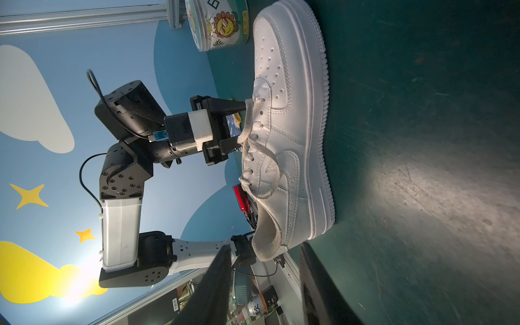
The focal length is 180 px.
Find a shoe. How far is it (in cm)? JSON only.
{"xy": [284, 179], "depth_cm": 20.1}
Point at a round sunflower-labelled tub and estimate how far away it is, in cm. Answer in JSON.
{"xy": [217, 18], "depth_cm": 27.8}
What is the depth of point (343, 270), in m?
0.271
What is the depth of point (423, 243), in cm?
15.0
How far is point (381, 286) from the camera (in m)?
0.208
